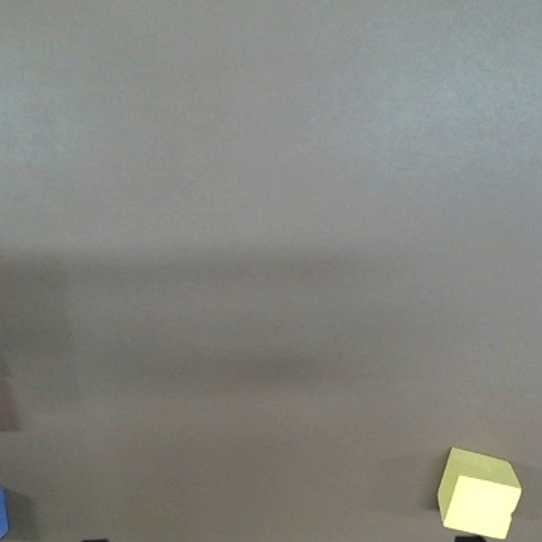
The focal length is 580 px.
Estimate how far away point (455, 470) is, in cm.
58.0
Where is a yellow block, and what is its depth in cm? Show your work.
Location: (478, 494)
Edge pixels: (440, 484), (515, 505)
Size in pixels = √((515 − 440)² + (505 − 484)²) = 78 px
Real size ≈ 7.6 cm
Distance from the camera = focal length × real size / size in pixels = 580 × 7.6 / 78 = 56.5 cm
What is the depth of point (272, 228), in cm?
56.3
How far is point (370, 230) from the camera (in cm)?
55.4
